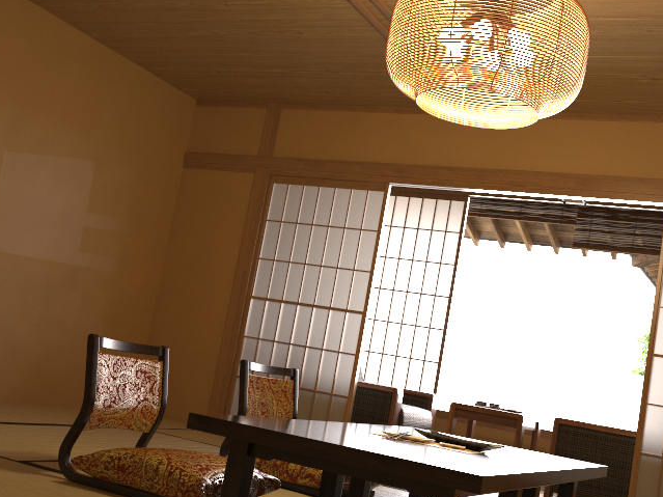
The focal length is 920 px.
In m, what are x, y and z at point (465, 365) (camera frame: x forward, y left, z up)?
(14.06, -2.05, -1.80)

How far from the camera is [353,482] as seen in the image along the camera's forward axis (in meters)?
3.86

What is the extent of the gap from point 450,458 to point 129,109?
4506 millimetres

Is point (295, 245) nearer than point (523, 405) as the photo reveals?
Yes

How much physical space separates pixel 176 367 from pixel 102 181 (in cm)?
152

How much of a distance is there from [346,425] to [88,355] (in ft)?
3.49

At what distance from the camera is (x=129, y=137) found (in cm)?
676

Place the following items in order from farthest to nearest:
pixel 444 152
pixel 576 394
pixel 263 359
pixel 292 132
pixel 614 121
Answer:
pixel 576 394 > pixel 263 359 > pixel 292 132 > pixel 444 152 > pixel 614 121

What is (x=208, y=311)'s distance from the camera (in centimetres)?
698

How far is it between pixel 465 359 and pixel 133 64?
8693 millimetres

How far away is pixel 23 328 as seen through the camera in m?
6.04

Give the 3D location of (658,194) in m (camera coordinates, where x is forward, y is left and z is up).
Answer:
(5.66, -2.03, 0.33)

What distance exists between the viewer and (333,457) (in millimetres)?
2726

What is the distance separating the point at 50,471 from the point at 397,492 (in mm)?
1978

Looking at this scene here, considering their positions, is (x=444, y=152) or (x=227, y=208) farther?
(x=227, y=208)

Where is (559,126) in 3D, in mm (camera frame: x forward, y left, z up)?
(6043, -1509, 809)

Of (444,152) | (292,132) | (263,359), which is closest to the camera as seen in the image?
(444,152)

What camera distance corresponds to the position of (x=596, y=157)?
19.3ft

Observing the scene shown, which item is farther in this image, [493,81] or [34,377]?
[34,377]

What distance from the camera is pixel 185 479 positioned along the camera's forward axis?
318 centimetres

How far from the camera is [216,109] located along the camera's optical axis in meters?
7.33

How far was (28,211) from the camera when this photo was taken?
598 centimetres

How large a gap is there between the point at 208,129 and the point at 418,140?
1.81m
